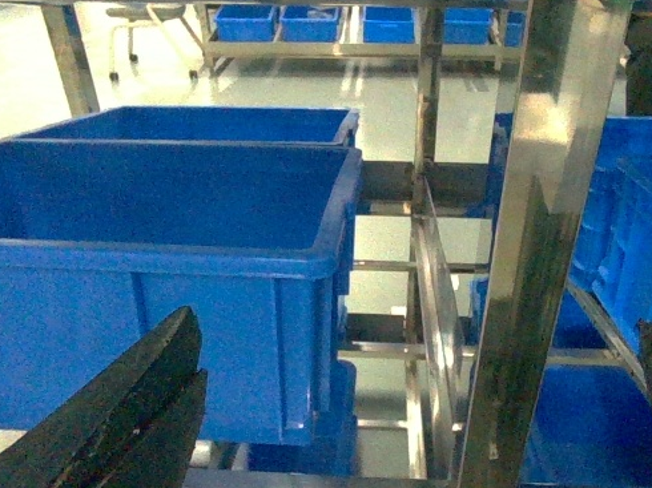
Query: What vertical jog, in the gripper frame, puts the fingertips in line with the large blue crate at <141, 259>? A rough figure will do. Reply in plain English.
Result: Go 0.14 meters down.
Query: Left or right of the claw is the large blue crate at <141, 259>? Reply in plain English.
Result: Pretty sure it's left.
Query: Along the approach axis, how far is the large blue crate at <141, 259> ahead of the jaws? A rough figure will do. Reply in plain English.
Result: Roughly 0.21 meters ahead of the tips.
